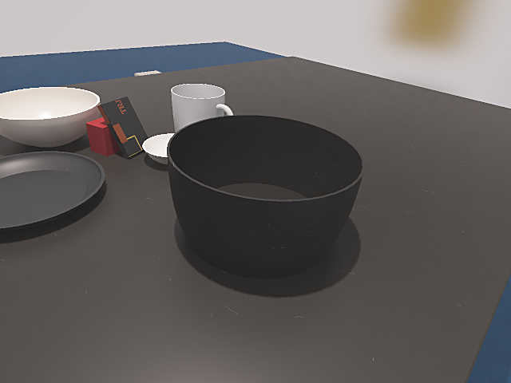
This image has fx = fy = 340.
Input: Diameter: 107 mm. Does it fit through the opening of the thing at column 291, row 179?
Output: yes
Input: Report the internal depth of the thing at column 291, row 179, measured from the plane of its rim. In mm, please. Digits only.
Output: 102
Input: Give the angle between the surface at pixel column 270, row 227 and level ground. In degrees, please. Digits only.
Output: 88
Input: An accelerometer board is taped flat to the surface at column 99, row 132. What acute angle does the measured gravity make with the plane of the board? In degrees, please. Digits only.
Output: 1
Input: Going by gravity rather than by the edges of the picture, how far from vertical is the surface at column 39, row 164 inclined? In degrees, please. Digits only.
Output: 58
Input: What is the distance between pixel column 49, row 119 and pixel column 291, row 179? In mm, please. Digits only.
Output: 375
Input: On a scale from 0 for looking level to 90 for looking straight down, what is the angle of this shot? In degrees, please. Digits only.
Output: 32
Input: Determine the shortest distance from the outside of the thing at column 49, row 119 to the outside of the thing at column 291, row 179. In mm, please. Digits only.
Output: 231
